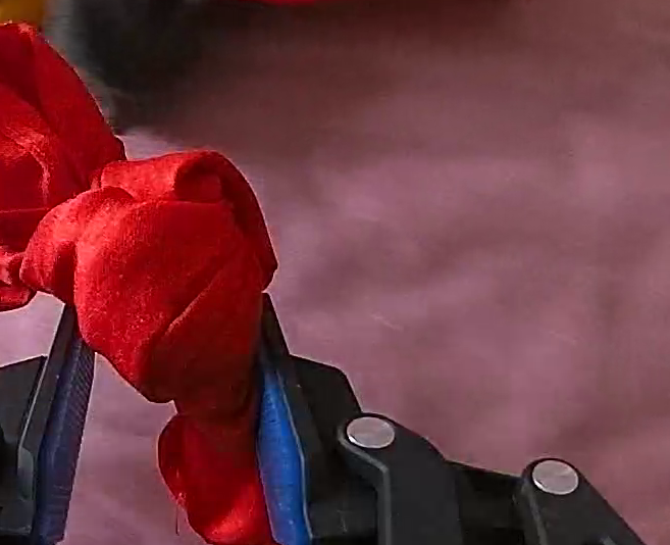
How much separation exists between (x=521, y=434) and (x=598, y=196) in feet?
0.297

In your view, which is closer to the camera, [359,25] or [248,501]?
[248,501]

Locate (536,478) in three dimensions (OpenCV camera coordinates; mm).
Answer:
(29, 29, 81)

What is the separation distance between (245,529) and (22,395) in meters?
0.051

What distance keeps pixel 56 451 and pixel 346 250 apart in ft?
0.522

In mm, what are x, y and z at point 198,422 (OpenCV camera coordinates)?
(-23, 27, 107)

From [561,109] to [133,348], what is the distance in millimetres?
196

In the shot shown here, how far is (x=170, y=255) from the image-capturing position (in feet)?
0.312

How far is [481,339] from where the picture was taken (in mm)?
224

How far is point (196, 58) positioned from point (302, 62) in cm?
4.4

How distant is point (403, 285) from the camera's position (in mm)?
227

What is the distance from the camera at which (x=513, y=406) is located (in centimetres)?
22.2

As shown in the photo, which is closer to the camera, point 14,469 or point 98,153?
point 14,469

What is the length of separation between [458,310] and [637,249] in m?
0.076

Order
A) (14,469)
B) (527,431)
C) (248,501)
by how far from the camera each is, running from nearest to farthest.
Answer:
1. (14,469)
2. (248,501)
3. (527,431)

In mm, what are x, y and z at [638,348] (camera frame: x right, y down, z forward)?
(119, 33, 222)

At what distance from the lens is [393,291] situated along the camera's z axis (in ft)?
0.744

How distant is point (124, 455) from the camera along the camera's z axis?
0.736 feet

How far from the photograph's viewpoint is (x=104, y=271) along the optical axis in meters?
0.092

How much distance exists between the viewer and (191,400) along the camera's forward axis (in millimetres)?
102

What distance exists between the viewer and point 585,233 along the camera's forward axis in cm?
22.6

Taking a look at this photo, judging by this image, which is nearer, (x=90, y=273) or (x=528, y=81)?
(x=90, y=273)

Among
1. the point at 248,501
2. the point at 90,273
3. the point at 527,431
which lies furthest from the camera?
the point at 527,431
